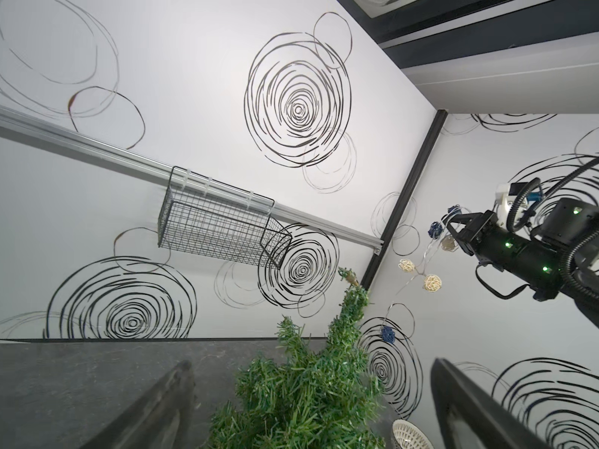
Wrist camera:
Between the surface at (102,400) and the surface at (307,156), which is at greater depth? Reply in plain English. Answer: Probably the surface at (307,156).
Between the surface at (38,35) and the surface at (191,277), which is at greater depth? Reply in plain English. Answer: Probably the surface at (191,277).
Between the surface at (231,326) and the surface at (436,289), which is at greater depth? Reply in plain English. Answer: Probably the surface at (231,326).
